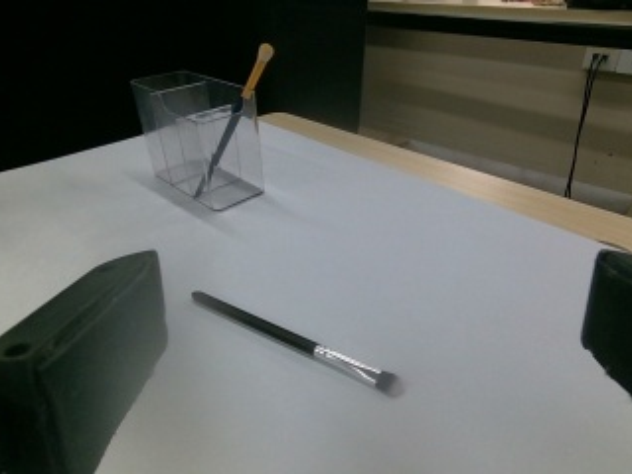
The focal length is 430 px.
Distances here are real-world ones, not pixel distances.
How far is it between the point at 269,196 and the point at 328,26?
3.001 ft

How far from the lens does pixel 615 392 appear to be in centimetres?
22.0

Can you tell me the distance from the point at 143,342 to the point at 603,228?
42.7cm

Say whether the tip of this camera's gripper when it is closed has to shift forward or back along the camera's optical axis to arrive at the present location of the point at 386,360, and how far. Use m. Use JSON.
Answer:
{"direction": "forward", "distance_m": 0.135}

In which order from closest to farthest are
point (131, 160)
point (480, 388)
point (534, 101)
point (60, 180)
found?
point (480, 388)
point (60, 180)
point (131, 160)
point (534, 101)

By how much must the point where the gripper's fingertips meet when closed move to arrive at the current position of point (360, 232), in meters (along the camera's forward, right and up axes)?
(0.250, 0.024, 0.011)

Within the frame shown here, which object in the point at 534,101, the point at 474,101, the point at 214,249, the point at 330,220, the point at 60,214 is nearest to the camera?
the point at 214,249

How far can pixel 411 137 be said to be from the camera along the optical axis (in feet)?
5.61

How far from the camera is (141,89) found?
1.333 ft

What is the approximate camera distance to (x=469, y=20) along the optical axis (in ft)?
3.38

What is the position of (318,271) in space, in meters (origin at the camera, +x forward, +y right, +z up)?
(0.320, 0.003, -0.026)

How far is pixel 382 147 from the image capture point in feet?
1.89

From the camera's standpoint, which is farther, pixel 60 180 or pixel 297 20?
pixel 297 20

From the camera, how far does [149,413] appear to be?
0.23m

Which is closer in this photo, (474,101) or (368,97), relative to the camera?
(474,101)

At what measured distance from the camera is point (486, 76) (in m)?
1.41

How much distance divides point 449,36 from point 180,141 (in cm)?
134.2

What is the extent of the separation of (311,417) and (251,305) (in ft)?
0.32

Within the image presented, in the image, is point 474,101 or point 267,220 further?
point 474,101

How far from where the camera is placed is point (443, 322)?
269mm

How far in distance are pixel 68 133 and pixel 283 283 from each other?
0.72 m

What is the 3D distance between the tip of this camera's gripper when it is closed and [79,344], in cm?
7.0

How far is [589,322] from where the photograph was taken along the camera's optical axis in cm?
8.2

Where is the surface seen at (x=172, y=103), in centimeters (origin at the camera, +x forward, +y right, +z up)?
(40.6, -13.4, 12.5)

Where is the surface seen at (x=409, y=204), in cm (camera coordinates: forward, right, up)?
(39.9, 8.8, 3.0)

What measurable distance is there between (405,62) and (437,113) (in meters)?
0.23

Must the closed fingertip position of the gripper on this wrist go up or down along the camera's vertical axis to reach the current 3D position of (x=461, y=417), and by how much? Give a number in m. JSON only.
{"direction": "down", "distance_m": 0.085}
